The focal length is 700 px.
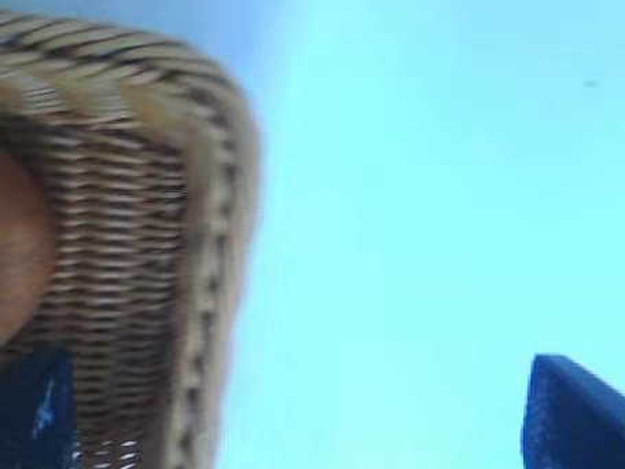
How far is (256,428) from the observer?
30.7cm

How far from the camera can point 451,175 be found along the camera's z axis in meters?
0.29

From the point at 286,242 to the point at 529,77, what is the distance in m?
0.12

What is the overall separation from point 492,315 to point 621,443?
215mm

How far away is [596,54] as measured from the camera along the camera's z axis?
286mm

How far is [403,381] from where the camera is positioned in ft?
1.01

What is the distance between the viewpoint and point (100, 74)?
19.1cm

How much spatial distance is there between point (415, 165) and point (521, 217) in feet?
0.17

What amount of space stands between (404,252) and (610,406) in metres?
0.20

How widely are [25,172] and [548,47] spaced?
0.695 feet

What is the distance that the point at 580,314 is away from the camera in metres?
0.31

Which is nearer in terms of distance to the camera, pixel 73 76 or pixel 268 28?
pixel 73 76

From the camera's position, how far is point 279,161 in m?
0.29

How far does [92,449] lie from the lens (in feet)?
0.96

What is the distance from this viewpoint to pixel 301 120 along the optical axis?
28.5cm

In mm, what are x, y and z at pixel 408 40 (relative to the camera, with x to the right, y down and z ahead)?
(38, -78, 281)

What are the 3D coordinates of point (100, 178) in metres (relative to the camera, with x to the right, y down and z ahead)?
(-0.084, -0.022, 0.277)

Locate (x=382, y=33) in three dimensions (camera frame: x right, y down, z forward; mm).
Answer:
(28, -80, 280)

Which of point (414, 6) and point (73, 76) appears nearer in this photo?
point (73, 76)
